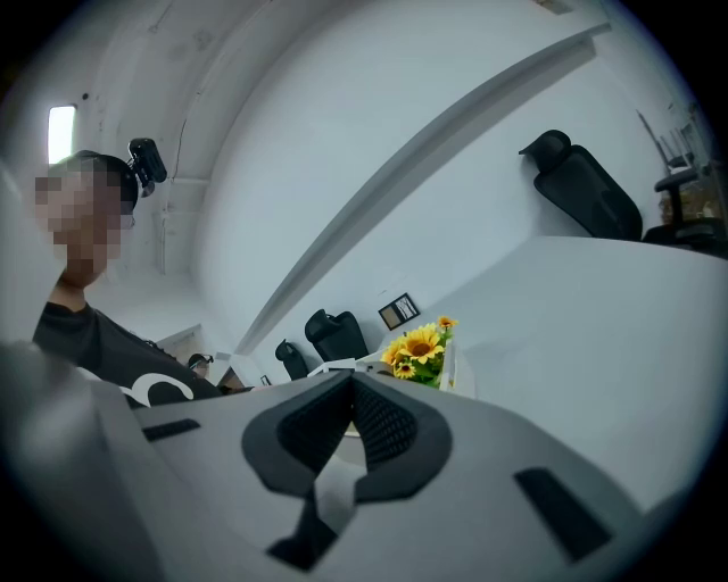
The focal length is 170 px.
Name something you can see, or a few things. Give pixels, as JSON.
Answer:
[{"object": "sunflowers", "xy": [419, 343]}]

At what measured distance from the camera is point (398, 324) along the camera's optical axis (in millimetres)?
969

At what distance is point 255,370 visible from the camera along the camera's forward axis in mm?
1908

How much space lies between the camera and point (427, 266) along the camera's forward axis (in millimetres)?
845

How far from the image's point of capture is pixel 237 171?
103.4 centimetres

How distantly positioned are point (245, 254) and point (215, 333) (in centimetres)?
152.7

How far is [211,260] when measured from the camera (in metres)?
1.485

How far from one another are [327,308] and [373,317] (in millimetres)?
335

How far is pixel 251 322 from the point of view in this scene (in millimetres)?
1394

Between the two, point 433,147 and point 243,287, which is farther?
point 243,287

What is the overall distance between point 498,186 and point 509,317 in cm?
66.3

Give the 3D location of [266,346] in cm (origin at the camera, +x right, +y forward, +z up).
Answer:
(-97.4, 160.7, -59.2)

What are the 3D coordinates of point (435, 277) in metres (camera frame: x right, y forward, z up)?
(0.381, 0.844, 0.057)

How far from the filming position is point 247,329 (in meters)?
1.463

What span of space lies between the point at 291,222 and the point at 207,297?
1772 millimetres

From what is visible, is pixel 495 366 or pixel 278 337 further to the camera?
pixel 278 337

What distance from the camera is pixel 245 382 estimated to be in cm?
201.7

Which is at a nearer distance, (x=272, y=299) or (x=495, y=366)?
(x=495, y=366)
